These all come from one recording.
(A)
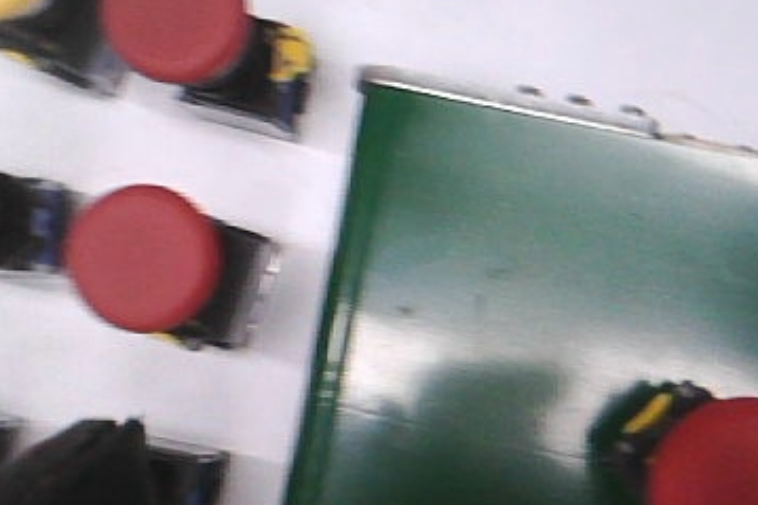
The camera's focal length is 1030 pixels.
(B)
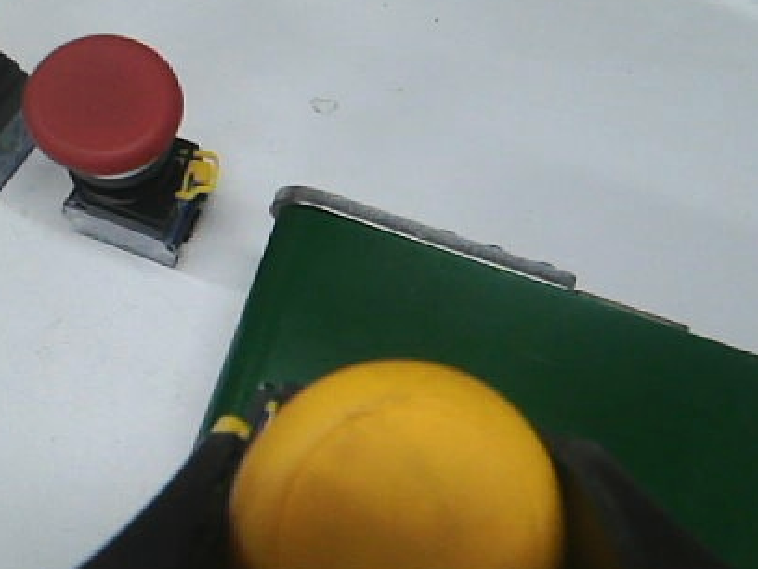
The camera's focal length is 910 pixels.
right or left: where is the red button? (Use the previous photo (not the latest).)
left

